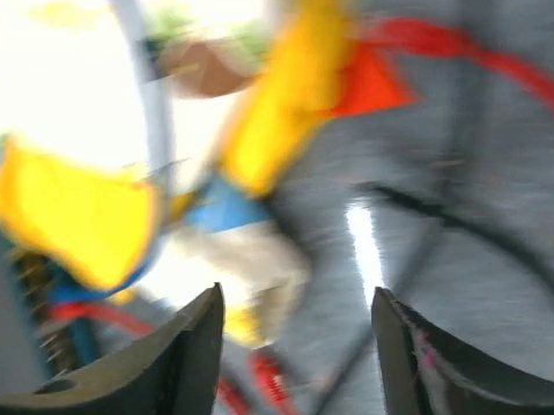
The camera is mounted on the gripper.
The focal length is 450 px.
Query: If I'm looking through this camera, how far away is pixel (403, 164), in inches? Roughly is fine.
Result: 9
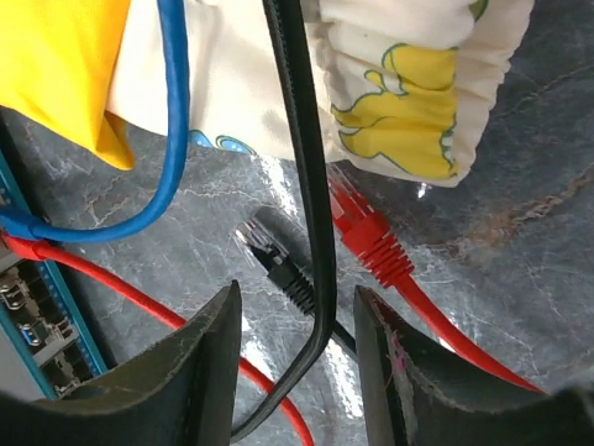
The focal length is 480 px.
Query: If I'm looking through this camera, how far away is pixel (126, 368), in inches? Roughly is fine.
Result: 3
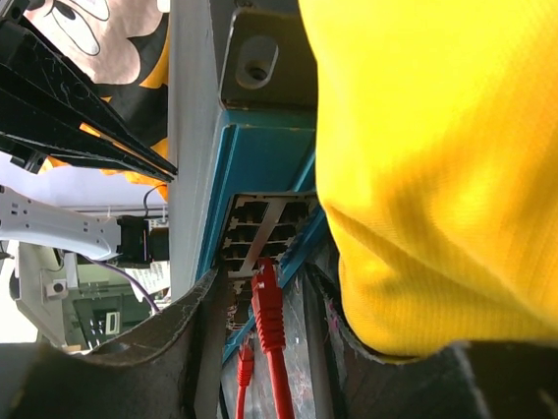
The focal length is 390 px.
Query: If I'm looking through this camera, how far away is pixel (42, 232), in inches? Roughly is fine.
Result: 20
